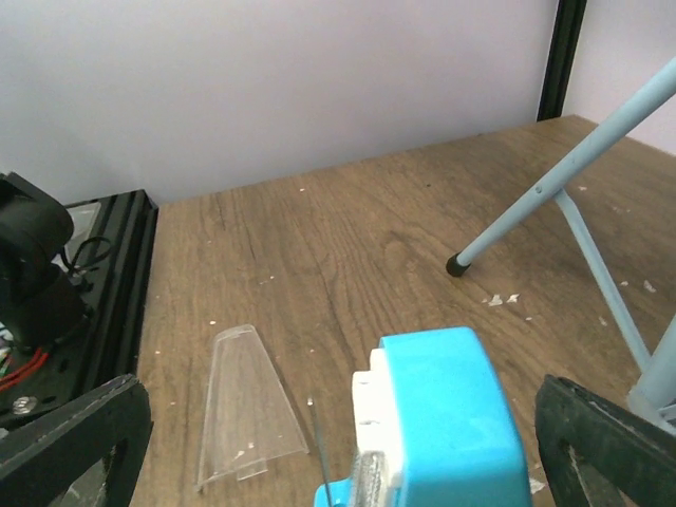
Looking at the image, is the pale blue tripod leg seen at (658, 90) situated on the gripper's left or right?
That's right.
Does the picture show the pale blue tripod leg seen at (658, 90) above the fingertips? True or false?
True.
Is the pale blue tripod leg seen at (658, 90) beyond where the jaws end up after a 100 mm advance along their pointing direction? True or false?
true
